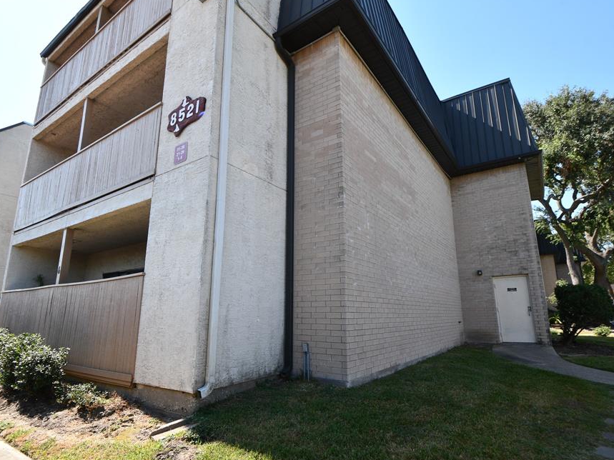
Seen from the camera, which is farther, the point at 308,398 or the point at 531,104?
the point at 531,104

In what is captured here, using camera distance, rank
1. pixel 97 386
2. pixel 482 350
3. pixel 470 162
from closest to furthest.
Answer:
pixel 97 386 < pixel 482 350 < pixel 470 162

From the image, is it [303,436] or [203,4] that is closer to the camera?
[303,436]

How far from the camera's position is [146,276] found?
531 cm

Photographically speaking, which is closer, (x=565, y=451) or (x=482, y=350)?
(x=565, y=451)

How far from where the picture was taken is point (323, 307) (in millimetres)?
5555

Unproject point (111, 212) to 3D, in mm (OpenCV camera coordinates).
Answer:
(-3679, -326, 6585)

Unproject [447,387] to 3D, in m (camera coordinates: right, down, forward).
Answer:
(2.24, 2.52, 5.46)

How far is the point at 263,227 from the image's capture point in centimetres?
575

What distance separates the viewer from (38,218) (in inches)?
340

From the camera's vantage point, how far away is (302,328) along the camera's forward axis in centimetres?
572

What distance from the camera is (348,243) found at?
5695mm

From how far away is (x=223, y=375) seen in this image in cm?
461

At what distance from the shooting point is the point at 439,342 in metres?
9.44

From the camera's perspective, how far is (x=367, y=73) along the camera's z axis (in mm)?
7554

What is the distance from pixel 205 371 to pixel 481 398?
389 cm

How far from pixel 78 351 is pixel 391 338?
571cm

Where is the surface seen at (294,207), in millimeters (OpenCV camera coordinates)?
(-230, -407, 6310)

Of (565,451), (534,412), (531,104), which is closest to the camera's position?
(565,451)

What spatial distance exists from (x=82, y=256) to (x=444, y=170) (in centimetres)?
1290

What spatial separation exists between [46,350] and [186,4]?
6.38 m

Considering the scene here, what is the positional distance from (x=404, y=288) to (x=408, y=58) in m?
6.39

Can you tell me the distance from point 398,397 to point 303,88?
570cm
